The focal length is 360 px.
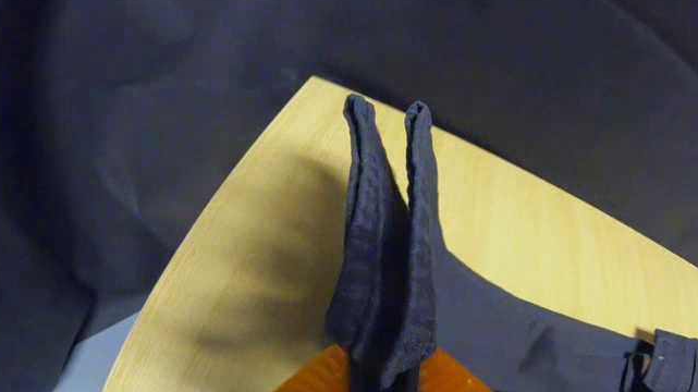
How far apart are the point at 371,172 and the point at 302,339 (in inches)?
7.05

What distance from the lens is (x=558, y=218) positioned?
44.4 centimetres

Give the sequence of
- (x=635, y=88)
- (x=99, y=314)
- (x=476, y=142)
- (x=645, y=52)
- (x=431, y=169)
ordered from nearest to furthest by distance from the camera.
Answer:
(x=431, y=169)
(x=645, y=52)
(x=635, y=88)
(x=476, y=142)
(x=99, y=314)

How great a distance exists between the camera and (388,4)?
13.93 inches

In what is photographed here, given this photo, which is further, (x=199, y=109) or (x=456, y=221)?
(x=199, y=109)

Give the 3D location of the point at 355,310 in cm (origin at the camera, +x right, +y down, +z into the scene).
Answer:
(0.2, 5.6, 14.3)

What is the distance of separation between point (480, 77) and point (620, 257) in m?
0.400

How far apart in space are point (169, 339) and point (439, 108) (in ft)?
1.467

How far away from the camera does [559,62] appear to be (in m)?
0.334

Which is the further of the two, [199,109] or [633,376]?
[199,109]

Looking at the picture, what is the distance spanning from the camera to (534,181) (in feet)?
1.570

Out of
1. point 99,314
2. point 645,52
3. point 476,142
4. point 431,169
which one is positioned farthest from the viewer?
point 99,314

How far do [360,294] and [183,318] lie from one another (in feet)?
0.586

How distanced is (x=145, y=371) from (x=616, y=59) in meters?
0.585

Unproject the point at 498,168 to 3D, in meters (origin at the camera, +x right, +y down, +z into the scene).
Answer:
(0.215, -0.047, 0.470)

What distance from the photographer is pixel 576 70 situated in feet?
1.083

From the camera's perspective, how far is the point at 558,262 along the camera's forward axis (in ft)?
1.272

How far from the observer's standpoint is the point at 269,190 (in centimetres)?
34.6

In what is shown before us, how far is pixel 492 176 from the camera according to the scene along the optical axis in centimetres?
45.4

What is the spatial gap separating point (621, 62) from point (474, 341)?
1.291 ft

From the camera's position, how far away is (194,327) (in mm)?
239

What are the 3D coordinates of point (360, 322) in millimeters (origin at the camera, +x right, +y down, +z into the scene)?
(4, 62, 142)

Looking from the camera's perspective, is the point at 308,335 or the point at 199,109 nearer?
the point at 308,335
